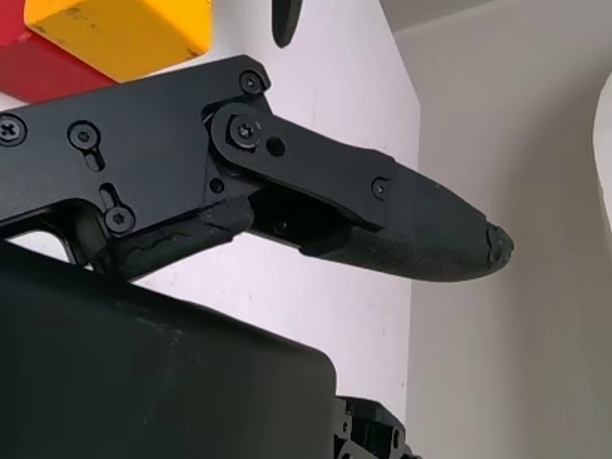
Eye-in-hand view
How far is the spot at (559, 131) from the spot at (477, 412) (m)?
~0.547 m
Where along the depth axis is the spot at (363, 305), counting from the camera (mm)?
The depth is 590 mm.
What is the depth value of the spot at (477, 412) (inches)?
Looks like 31.8 in.
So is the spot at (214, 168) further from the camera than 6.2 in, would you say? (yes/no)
No.
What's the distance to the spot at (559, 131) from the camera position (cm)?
The depth is 106.5 cm.
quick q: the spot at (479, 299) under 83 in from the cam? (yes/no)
Yes.
